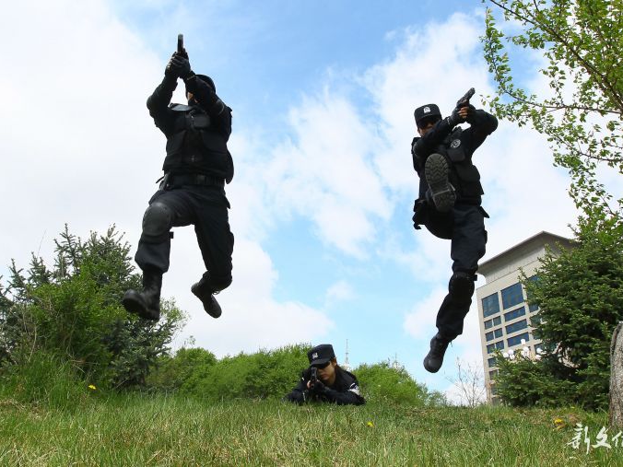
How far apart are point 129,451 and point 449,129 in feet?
12.1

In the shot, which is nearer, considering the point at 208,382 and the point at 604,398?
the point at 604,398

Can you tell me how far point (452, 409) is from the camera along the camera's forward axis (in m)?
8.14

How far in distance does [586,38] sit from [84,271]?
7807mm

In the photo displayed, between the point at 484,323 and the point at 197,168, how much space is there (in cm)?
7877

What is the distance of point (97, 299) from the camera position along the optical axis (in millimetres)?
7256

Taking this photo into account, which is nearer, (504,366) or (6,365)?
(6,365)

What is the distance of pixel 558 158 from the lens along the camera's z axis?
9783mm

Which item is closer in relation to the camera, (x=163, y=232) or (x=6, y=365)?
(x=163, y=232)

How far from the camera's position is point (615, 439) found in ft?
12.9

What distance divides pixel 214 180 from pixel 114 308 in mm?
3831

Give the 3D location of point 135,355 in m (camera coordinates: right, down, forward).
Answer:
(-4.22, 2.92, 12.99)

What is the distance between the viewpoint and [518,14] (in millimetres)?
8351

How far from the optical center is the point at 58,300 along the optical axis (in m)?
7.03

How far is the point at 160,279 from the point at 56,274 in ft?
26.2

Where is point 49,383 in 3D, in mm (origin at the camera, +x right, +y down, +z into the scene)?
(-2901, 1661, 5953)

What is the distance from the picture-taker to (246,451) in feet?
9.66

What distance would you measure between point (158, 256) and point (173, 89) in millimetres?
1478

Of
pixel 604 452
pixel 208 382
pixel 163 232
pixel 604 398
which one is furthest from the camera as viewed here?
pixel 208 382

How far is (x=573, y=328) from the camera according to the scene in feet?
37.2

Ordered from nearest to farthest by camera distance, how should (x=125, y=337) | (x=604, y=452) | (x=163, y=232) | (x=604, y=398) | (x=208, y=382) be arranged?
(x=604, y=452), (x=163, y=232), (x=604, y=398), (x=125, y=337), (x=208, y=382)

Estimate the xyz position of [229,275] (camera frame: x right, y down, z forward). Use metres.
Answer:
(-0.81, 0.41, 5.31)

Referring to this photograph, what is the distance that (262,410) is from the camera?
544 centimetres
